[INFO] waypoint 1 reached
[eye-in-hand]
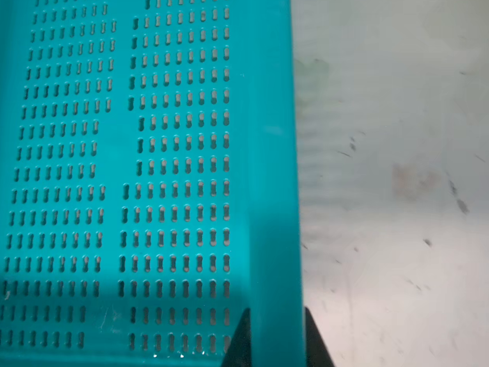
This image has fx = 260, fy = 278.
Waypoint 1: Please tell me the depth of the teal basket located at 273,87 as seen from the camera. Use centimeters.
Close to 7.3 centimeters.

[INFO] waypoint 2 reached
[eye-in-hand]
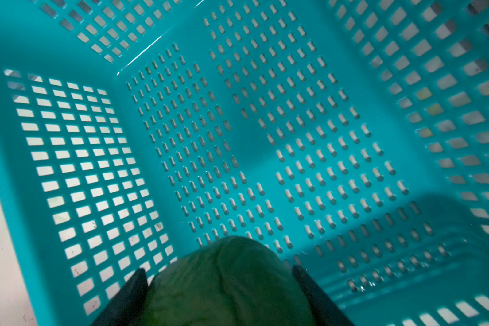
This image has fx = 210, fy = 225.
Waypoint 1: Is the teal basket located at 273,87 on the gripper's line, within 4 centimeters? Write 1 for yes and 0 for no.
0

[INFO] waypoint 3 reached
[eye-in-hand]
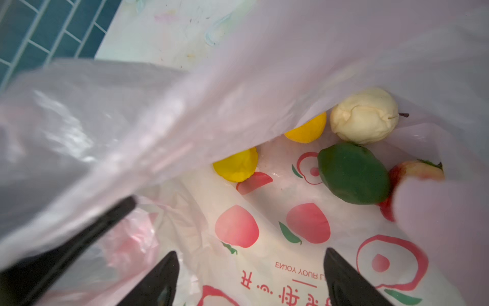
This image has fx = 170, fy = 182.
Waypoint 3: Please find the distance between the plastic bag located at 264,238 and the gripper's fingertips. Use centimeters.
18.3 centimeters in a straight line.

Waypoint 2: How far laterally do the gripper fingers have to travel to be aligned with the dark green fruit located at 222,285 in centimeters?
It's 0.3 centimeters right.

